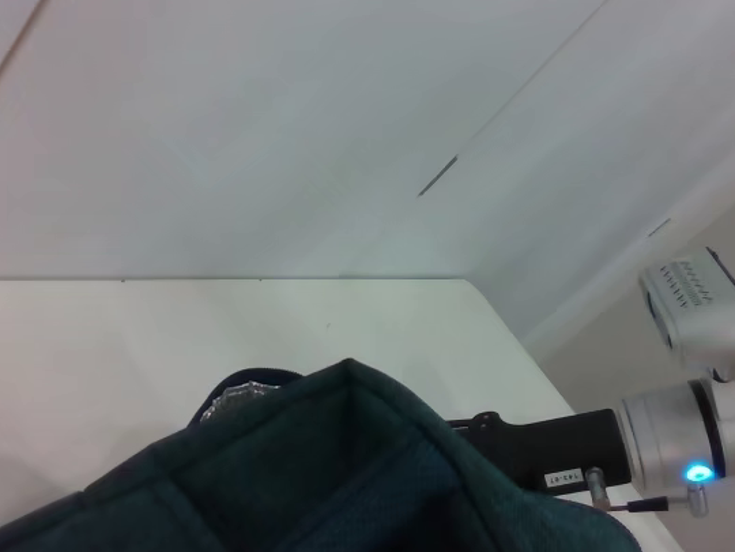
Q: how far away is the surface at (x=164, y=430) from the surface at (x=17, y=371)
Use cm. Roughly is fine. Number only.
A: 8
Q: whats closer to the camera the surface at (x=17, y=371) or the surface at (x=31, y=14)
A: surface at (x=31, y=14)
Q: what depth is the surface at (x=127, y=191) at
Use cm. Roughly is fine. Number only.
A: 45
